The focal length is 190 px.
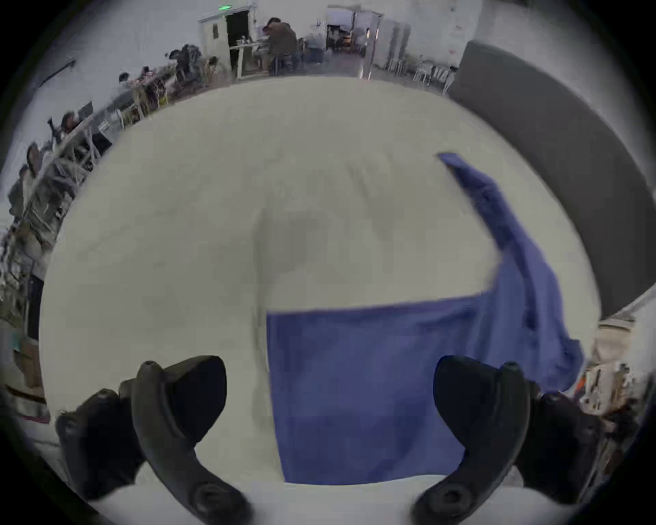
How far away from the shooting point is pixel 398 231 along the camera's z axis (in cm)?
23.2

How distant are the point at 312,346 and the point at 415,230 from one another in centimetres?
18.7

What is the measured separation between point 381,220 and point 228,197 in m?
0.213

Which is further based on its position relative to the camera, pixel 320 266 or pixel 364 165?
pixel 364 165

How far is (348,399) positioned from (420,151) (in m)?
0.439

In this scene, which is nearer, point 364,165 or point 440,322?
point 440,322

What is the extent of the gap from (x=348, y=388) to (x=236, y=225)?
8.64 inches

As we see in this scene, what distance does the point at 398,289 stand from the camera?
19.7 centimetres

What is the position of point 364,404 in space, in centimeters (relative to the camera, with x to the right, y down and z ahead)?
(3.2, 12.6, 14.2)

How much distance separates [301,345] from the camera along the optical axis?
0.545ft

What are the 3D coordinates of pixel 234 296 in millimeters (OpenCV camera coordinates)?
(-97, 34, 183)

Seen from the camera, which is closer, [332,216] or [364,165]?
[332,216]

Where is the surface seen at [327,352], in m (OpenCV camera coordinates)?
(-0.001, 0.080, 0.164)

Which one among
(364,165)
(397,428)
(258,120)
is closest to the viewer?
(397,428)

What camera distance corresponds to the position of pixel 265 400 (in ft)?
0.464

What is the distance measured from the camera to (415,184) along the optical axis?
0.279 m

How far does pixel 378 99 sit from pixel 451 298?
0.668 m

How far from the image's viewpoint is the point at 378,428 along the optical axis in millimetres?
130

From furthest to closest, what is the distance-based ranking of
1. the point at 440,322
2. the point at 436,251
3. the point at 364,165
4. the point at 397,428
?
the point at 364,165, the point at 436,251, the point at 440,322, the point at 397,428

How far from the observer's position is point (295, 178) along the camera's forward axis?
0.869 ft

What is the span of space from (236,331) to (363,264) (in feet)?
0.485

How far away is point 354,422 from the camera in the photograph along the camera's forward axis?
133 millimetres

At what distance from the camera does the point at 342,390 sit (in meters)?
0.147
